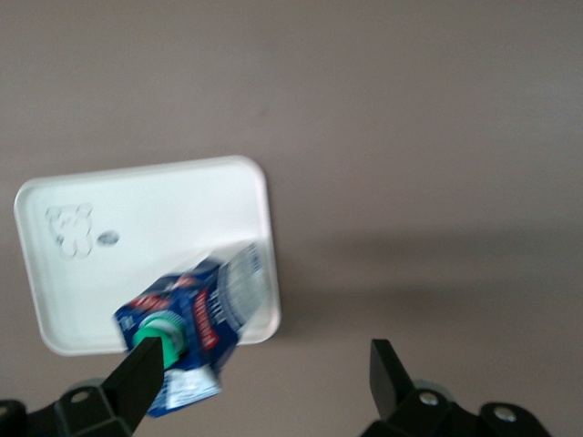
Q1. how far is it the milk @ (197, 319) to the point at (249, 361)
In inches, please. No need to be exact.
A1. 9 in

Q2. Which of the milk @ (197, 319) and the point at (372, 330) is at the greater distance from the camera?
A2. the point at (372, 330)

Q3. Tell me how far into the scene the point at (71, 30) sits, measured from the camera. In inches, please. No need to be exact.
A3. 16 in

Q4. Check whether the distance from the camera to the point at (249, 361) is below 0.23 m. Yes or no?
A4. no

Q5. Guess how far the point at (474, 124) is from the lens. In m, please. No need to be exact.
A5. 0.38 m

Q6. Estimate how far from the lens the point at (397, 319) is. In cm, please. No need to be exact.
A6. 41 cm

